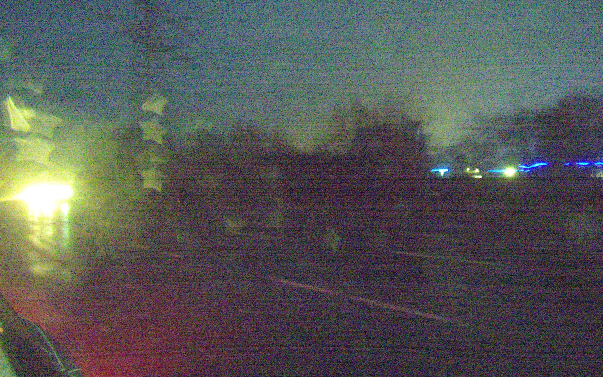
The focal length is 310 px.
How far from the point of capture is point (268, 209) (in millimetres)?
28916

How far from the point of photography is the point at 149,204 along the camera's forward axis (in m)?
40.3

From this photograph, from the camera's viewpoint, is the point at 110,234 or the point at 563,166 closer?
the point at 110,234

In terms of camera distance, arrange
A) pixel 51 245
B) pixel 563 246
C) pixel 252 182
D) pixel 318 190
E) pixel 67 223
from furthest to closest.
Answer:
pixel 252 182, pixel 318 190, pixel 67 223, pixel 51 245, pixel 563 246

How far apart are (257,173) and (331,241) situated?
11508 millimetres

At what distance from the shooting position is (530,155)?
1997 cm

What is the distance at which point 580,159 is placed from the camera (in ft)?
60.8

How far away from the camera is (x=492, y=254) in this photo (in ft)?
65.7

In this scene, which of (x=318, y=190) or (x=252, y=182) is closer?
(x=318, y=190)

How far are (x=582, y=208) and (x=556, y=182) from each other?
8.09 ft

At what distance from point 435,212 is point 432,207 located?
0.60 m

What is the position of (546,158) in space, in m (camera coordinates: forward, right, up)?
(19.56, 15.58, 1.77)

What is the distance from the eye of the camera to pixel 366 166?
82.0ft

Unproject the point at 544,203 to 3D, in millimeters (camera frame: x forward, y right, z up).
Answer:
(18305, 14475, -905)

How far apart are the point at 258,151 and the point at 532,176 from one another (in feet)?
84.7

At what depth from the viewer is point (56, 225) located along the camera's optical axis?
15808 millimetres

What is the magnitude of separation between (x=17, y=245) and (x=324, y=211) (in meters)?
19.1

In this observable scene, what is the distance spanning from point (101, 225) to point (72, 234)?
361cm

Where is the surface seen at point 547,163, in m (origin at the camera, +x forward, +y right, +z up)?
(20.18, 16.15, 1.51)

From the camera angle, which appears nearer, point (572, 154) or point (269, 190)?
point (572, 154)

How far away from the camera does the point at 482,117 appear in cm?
2291

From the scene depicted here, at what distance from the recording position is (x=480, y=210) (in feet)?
64.0

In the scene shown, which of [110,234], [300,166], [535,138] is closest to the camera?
[110,234]
